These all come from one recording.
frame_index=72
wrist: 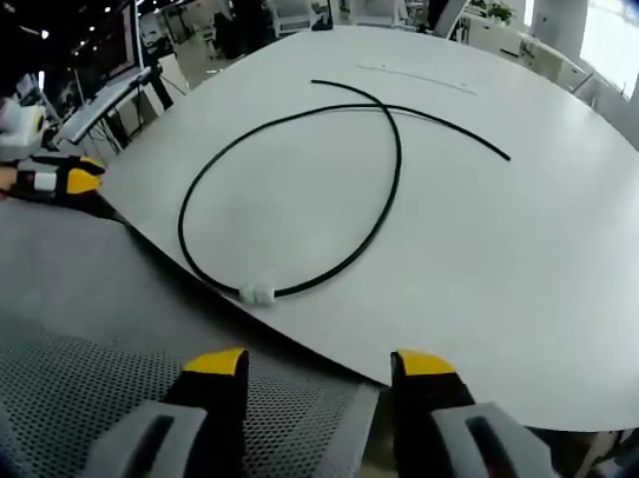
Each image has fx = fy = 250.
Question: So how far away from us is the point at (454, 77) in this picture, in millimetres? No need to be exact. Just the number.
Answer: 450

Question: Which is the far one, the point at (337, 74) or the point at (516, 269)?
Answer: point at (337, 74)

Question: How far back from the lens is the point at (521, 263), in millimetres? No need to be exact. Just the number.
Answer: 207

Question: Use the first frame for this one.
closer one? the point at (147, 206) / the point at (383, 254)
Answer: point at (383, 254)

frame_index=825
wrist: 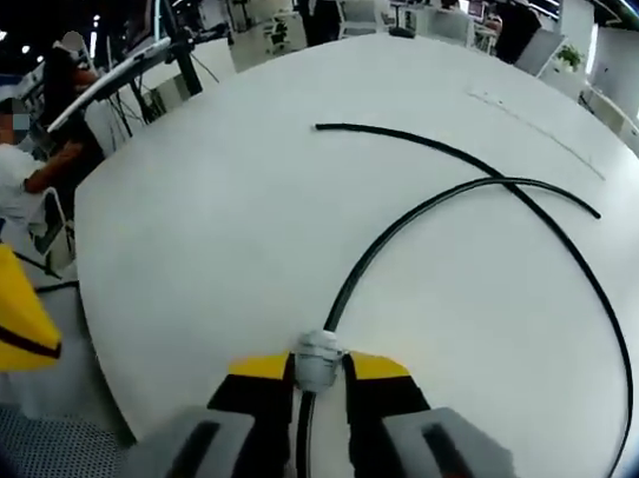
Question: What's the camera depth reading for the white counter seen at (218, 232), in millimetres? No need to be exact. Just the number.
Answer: 179

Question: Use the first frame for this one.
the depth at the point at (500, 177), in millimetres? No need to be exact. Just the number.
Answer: 272

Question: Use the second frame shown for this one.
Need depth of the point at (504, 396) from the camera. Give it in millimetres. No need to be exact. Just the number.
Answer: 90

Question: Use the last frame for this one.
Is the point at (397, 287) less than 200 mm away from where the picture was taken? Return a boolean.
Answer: true

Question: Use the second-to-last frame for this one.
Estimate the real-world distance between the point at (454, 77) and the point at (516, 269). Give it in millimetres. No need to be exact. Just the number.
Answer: 511

